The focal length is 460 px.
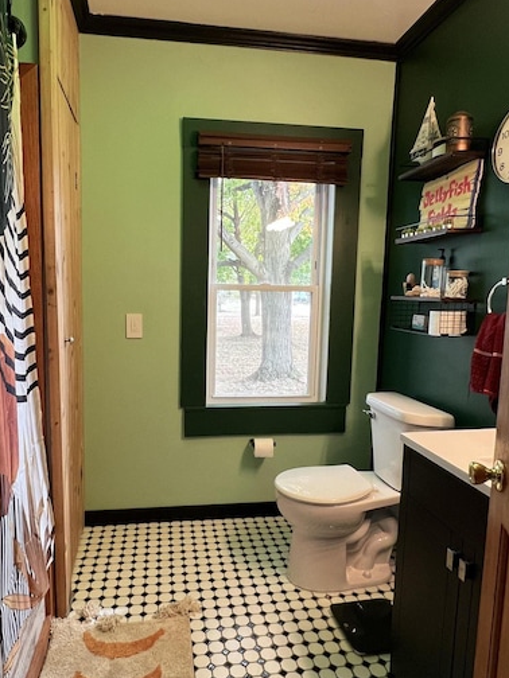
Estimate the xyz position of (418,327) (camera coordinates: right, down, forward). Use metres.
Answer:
(0.73, -0.05, 2.12)

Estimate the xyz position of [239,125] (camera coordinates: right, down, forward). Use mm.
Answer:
(-91, -1069, 2322)

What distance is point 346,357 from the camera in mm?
2579

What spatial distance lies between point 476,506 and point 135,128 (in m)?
2.12

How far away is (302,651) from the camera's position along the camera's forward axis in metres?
1.63

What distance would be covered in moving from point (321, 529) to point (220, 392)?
3.02ft

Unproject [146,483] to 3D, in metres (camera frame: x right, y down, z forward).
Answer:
(-0.60, 0.79, 2.41)

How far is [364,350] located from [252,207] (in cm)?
101

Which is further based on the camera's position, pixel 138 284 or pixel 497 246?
pixel 138 284

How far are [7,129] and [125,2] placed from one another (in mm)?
1241

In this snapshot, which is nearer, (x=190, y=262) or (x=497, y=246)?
(x=497, y=246)

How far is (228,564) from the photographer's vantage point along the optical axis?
2.12m

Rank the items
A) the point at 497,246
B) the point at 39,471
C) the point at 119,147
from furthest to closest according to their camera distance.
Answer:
the point at 119,147, the point at 497,246, the point at 39,471

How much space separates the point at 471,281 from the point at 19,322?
5.47ft

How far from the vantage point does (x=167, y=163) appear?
2277mm

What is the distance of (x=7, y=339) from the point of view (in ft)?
3.77

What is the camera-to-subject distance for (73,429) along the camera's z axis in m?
1.94

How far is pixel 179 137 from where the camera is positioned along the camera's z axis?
228cm

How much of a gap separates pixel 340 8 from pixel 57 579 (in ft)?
8.79

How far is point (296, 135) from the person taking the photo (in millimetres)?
2386

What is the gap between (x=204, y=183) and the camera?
233cm

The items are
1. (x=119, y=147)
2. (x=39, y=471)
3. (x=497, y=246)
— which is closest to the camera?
(x=39, y=471)
